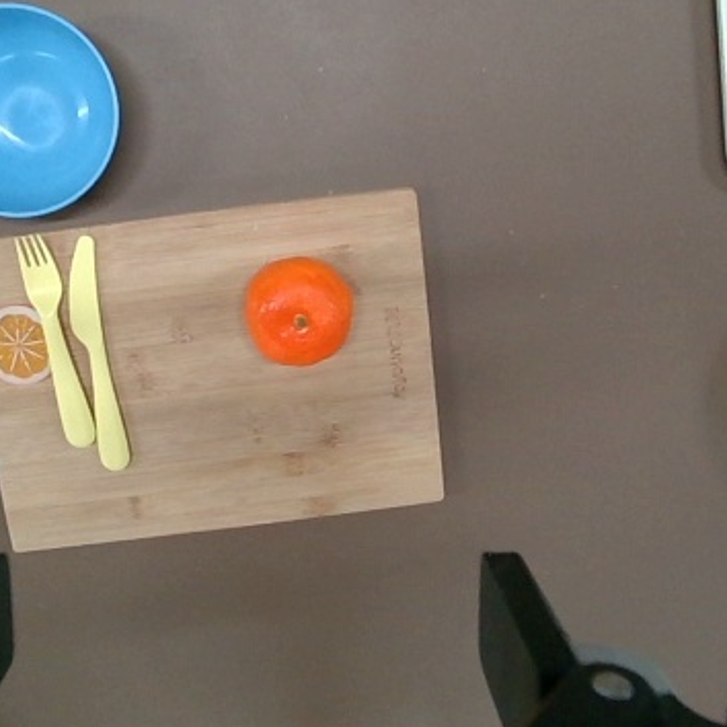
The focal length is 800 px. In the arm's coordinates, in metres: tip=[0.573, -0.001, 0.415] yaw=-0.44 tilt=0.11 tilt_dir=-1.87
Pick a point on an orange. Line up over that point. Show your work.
Orange: at (298, 296)
Spot straight below the gripper: (274, 245)
Gap right in the image ~ 0.016 m
Gap up in the image ~ -0.024 m
Image right, in the arm's axes = (cos(yaw), sin(yaw)) = (cos(-0.44), sin(-0.44)) = (0.905, -0.426)
Image up, in the arm's axes = (-sin(yaw), cos(yaw)) = (0.426, 0.905)
Move = gap right * image right + gap up * image up = 0.016 * (0.905, -0.426) + (-0.024) * (0.426, 0.905) = (0.004, -0.029) m
New position = tip + move = (0.573, -0.001) + (0.004, -0.029) = (0.577, -0.030) m
Distance to move = sqrt(0.004**2 + (-0.029)**2) = 0.029 m
Lined up before moving (within 0.02 m)? 0.029 >= 0.02, so no
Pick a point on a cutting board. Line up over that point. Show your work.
Cutting board: at (243, 440)
Spot straight below the gripper: (274, 245)
Gap right in the image ~ -0.026 m
Gap up in the image ~ -0.144 m
Image right, in the arm's axes = (cos(yaw), sin(yaw)) = (cos(-0.44), sin(-0.44)) = (0.905, -0.426)
Image up, in the arm's axes = (-sin(yaw), cos(yaw)) = (0.426, 0.905)
Move = gap right * image right + gap up * image up = -0.026 * (0.905, -0.426) + (-0.144) * (0.426, 0.905) = (-0.085, -0.119) m
New position = tip + move = (0.573, -0.001) + (-0.085, -0.119) = (0.488, -0.120) m
Distance to move = sqrt((-0.085)**2 + (-0.119)**2) = 0.146 m
Lined up before moving (within 0.02 m)? 0.146 >= 0.02, so no
